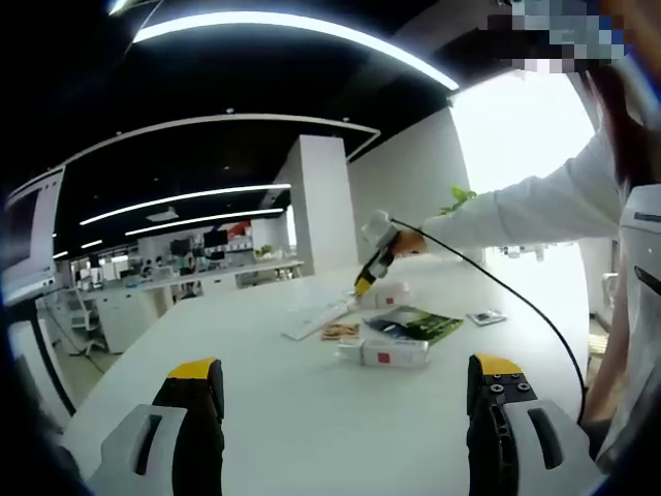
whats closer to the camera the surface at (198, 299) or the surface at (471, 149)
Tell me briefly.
The surface at (198, 299), I think.

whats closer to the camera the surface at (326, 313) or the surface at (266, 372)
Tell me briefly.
The surface at (266, 372), I think.

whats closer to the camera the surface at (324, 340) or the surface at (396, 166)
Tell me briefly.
The surface at (324, 340), I think.

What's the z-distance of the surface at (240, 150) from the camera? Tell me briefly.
About 295.8 cm from the camera.

